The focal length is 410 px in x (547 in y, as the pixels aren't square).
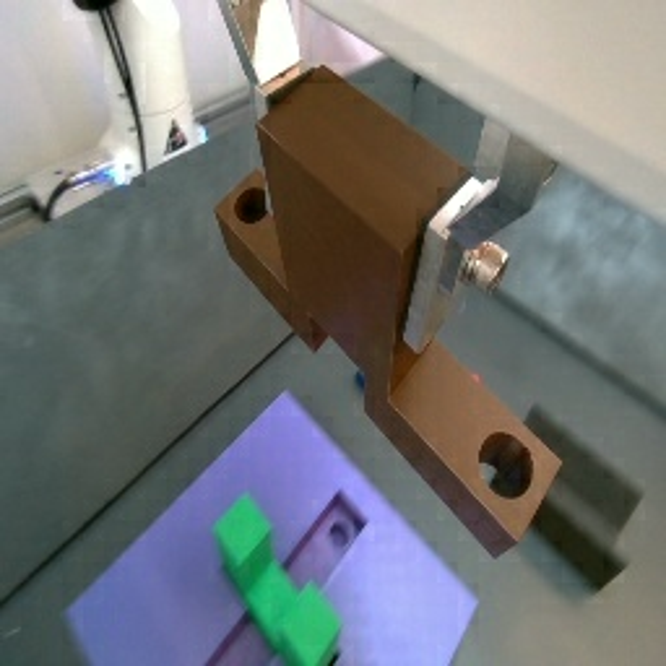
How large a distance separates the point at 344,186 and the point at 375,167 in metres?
0.011

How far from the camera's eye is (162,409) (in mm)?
437

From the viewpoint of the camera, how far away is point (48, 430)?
1.227 ft

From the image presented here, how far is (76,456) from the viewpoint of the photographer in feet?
1.273

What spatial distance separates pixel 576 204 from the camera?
1.882ft

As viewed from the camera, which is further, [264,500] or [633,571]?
[633,571]

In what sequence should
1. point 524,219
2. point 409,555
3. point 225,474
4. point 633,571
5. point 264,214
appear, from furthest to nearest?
1. point 524,219
2. point 633,571
3. point 225,474
4. point 409,555
5. point 264,214

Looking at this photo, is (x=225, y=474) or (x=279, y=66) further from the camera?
(x=225, y=474)

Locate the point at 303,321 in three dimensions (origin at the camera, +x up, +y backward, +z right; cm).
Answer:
(0.5, -20.4, -1.1)

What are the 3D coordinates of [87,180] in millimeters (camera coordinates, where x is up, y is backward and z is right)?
(179, -621, -366)

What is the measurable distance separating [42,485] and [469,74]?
0.438 m

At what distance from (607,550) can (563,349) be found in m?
0.250

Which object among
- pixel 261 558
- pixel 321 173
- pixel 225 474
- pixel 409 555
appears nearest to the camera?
pixel 321 173

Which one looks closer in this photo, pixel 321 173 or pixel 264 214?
pixel 321 173

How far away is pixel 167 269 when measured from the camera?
442mm

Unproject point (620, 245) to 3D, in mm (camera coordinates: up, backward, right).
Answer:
(91, -545, 399)

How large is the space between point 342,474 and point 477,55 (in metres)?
0.343

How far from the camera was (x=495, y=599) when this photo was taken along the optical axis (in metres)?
0.382

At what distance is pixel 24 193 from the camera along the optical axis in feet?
2.288

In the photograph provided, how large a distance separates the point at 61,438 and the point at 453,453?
372mm

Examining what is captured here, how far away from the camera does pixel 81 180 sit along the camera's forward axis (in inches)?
24.57

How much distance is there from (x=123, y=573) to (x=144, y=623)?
3.6cm

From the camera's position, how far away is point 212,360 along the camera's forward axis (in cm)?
47.2
